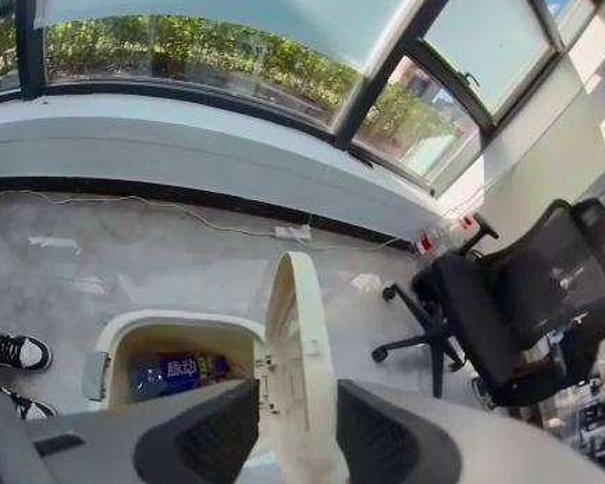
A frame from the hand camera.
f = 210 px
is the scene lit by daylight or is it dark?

it's brightly lit by daylight coming through the windows.

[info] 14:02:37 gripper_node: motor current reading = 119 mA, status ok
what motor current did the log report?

119 mA

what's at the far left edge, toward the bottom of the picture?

a pair of black and white sneakers

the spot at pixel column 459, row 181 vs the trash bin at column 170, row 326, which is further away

The spot at pixel column 459, row 181.

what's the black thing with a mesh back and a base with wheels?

it's an office chair.

